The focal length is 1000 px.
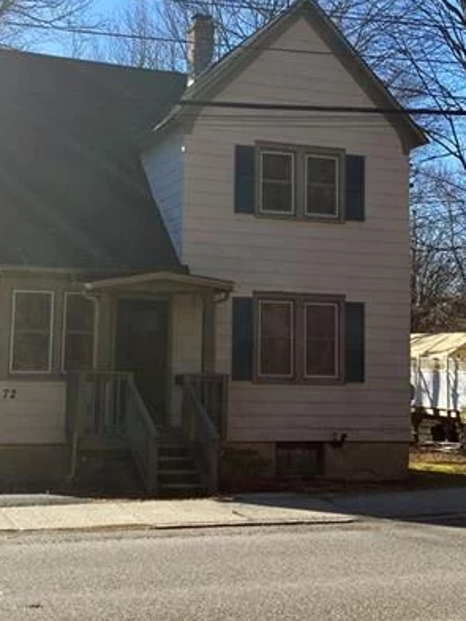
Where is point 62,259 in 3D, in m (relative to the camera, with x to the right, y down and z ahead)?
(-2.87, -0.85, 16.74)

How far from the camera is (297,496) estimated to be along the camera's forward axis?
13.9m

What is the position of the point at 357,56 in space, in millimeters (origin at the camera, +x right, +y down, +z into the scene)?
(2310, -4714, 18438)

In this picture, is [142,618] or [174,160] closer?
[142,618]

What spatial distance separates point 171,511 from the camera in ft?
40.7

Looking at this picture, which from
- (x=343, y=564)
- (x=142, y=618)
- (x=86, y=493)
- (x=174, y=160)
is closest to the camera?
(x=142, y=618)

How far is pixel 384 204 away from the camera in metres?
19.0

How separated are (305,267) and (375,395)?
2.71 meters

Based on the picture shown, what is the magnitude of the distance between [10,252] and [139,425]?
362cm

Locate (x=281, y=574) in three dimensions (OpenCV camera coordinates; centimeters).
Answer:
(40, 219, 849)

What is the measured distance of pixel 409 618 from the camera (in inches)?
276

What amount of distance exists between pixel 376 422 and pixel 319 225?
3774 mm

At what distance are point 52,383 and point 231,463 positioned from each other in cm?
336

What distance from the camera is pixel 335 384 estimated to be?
18395 mm

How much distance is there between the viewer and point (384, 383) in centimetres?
1879

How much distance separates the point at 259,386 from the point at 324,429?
1471mm

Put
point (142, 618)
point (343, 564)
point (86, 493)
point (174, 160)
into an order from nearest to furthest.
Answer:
point (142, 618)
point (343, 564)
point (86, 493)
point (174, 160)

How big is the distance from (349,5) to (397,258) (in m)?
11.2

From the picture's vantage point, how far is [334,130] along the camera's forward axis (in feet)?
60.9

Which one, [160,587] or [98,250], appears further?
[98,250]

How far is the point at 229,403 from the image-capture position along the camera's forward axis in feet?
58.0

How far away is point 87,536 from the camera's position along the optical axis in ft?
34.7

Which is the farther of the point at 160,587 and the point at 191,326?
the point at 191,326
